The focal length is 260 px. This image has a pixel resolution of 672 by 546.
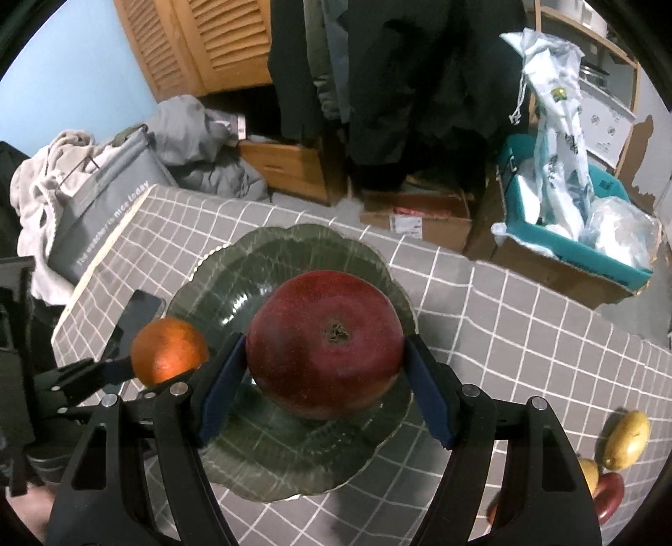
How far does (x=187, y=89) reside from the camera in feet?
2.046

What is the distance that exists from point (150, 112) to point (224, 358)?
3.961 feet

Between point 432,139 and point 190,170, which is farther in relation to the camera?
point 190,170

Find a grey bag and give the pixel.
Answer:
(101, 210)

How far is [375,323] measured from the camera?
9.6 cm

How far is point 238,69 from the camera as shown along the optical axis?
1.658 feet

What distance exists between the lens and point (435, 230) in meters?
0.558

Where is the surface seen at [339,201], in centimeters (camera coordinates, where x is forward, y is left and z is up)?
(83.8, -4.8, 23.4)

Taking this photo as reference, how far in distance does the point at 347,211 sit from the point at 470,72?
0.572 m

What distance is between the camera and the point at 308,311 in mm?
94

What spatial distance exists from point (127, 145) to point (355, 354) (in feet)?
1.816

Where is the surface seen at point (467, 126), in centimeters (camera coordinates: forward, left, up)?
(35.9, -25.5, 26.1)

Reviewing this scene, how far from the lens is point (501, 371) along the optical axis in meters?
0.176

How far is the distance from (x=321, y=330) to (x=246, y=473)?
7.83 inches

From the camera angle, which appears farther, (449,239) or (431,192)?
(431,192)

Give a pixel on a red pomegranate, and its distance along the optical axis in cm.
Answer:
[326, 347], 8.8 cm

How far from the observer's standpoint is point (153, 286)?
0.319 meters

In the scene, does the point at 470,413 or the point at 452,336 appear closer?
the point at 470,413

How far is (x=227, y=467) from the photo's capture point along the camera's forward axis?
7.13 inches
